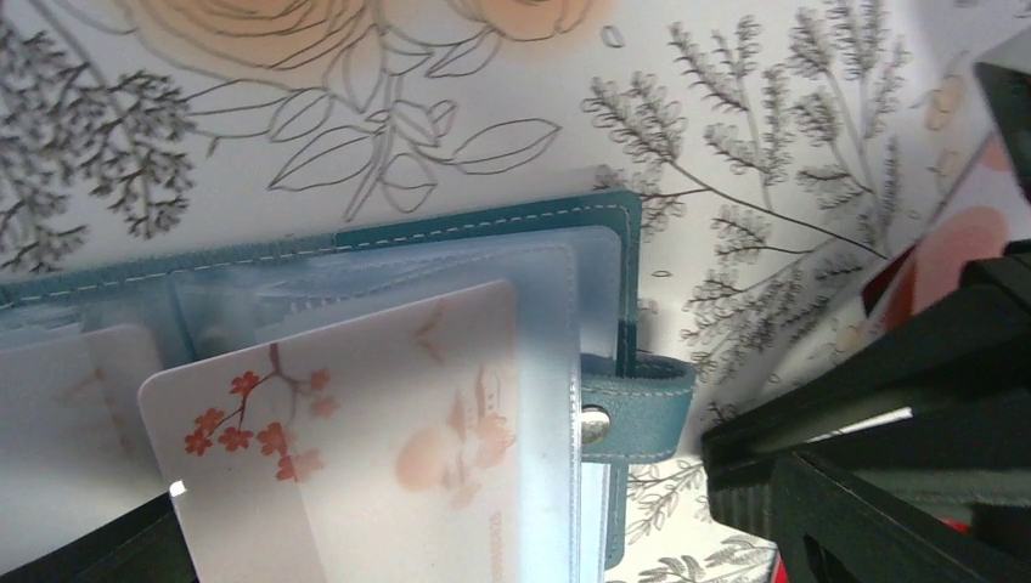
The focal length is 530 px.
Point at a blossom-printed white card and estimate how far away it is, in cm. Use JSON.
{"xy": [334, 437], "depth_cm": 8.3}
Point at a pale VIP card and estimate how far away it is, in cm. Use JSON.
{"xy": [80, 476], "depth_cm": 7.8}
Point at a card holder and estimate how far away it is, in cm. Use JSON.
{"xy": [638, 395], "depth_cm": 10.6}
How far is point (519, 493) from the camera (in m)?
0.107
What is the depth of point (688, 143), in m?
0.109
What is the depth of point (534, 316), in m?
0.093
